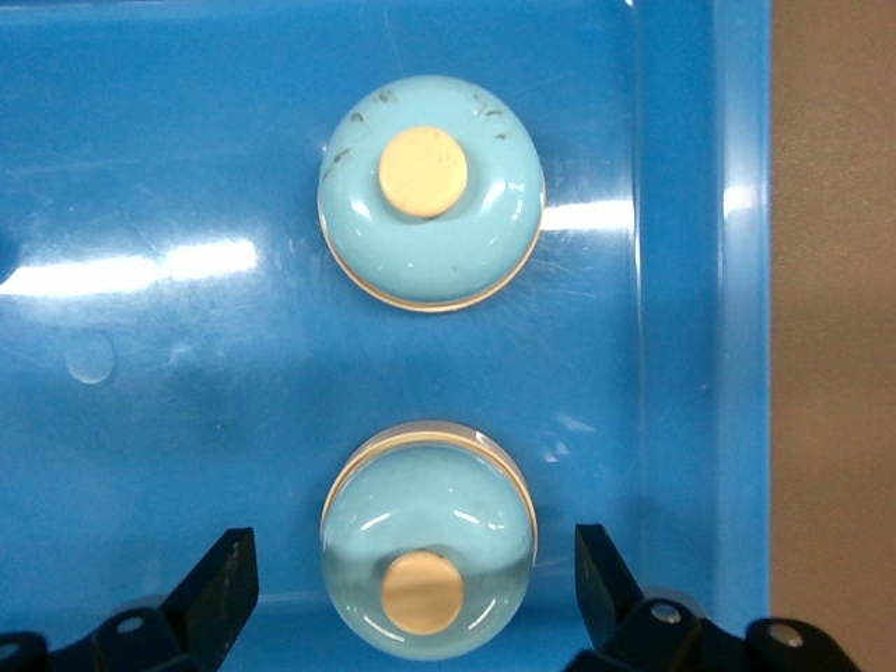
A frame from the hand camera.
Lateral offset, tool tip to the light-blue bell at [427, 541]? 5 mm right
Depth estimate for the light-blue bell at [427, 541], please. 131 mm
